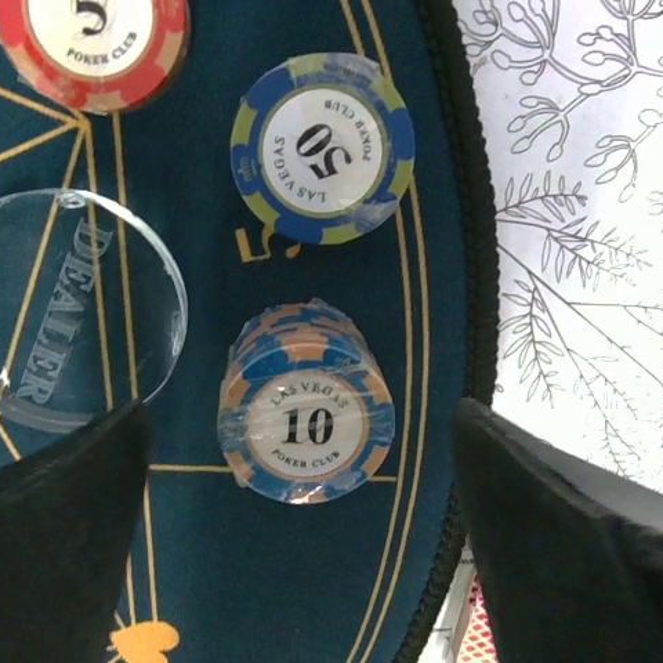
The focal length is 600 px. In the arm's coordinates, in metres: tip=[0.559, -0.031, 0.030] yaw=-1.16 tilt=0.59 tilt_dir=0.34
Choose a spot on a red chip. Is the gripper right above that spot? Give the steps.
Red chip: at (94, 49)
Spot straight below the gripper: (298, 411)
Error right in the picture ~ -0.043 m
Error up in the picture ~ 0.083 m
Picture right, in the arm's axes = (cos(yaw), sin(yaw)) = (cos(-1.16), sin(-1.16)) = (0.399, -0.917)
Picture up, in the arm's axes = (-sin(yaw), cos(yaw)) = (0.917, 0.399)
Move = error right * picture right + error up * picture up = -0.043 * (0.399, -0.917) + 0.083 * (0.917, 0.399) = (0.059, 0.073) m
New position = tip + move = (0.559, -0.031) + (0.059, 0.073) = (0.618, 0.042) m
Length of the move = sqrt(0.059**2 + 0.073**2) = 0.094 m
Lined up (within 0.02 m)? 0.094 >= 0.02, so no
